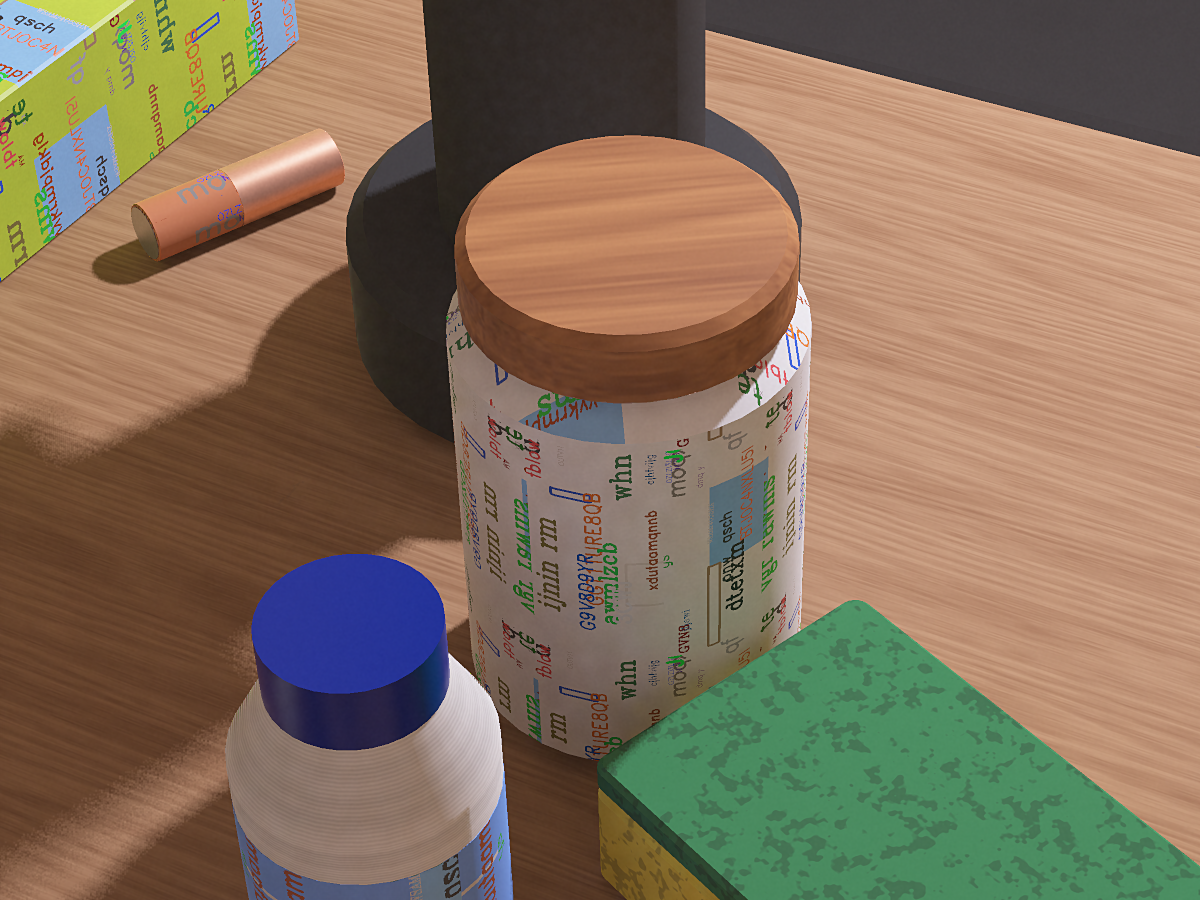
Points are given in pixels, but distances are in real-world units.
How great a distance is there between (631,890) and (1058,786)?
0.257 feet

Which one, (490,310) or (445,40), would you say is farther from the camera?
(445,40)

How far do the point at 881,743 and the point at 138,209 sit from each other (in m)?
0.24

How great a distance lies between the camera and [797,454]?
48.4 centimetres

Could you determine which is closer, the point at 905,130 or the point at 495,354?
the point at 495,354

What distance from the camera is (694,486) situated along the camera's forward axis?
0.47 meters

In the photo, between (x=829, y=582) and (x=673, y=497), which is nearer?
(x=673, y=497)

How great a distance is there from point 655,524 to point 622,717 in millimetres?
50

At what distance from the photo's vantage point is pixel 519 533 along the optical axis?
1.574 feet

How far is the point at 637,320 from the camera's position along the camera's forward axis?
0.45 m

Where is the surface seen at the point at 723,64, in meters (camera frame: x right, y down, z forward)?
(0.031, -0.097, 0.689)

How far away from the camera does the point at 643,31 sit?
1.746 feet

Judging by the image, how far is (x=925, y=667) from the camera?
492mm

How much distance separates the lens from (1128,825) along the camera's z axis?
18.29 inches

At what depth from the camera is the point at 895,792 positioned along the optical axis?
1.546ft

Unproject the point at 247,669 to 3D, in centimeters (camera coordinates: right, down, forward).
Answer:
(-7.0, 4.3, 53.9)

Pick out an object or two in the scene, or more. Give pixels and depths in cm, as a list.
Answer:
- bottle (365,745): 42.0 cm
- battery (237,194): 63.4 cm

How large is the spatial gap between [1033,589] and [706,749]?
0.10 metres
